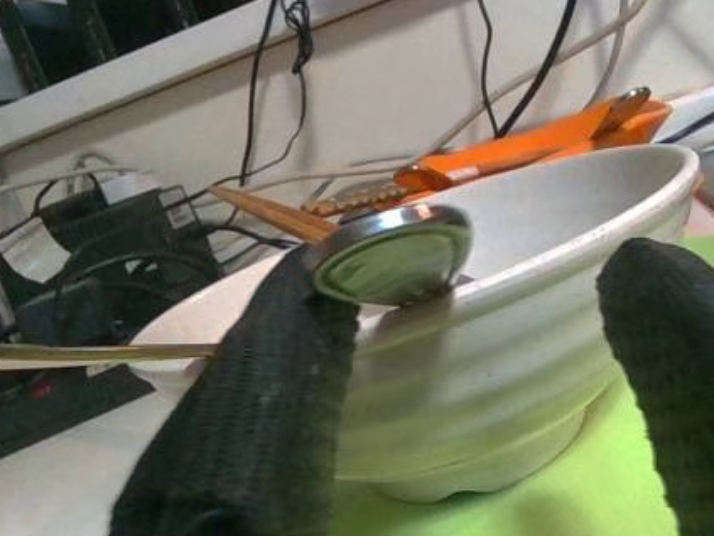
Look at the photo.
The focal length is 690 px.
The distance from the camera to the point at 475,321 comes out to 13.5cm.
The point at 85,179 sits 73.7cm from the camera.
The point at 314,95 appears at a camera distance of 66.1cm.
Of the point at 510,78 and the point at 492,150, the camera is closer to the point at 492,150.
